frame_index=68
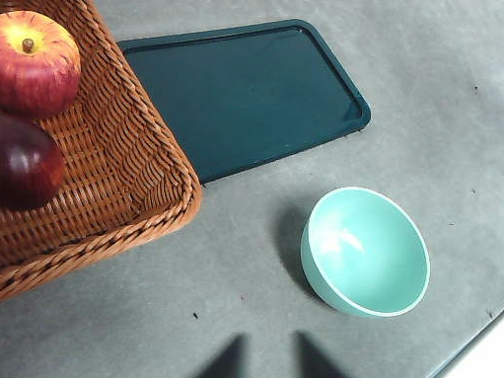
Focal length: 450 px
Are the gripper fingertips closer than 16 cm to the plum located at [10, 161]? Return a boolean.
false
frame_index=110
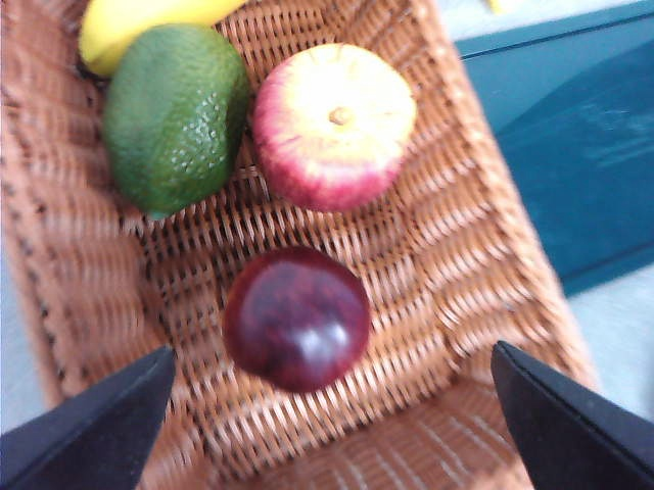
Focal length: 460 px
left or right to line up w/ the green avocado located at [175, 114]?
I'd say left.
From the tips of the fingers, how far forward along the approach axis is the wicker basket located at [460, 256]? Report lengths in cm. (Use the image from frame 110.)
The wicker basket located at [460, 256]: 10.2 cm.
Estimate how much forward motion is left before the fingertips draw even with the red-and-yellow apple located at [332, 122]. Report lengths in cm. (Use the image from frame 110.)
About 8.5 cm.
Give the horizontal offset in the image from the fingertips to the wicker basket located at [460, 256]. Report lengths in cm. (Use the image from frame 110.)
About 5.9 cm to the right, I think.
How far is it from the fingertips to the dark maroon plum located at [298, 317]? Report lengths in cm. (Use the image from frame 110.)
The fingertips are 4.9 cm from the dark maroon plum located at [298, 317].
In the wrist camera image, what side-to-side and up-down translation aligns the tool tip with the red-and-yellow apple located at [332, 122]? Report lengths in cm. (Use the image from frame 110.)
Translate 0.2 cm to the left and 5.2 cm up.
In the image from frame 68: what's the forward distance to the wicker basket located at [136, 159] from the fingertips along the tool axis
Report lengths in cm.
About 25.0 cm along the axis.
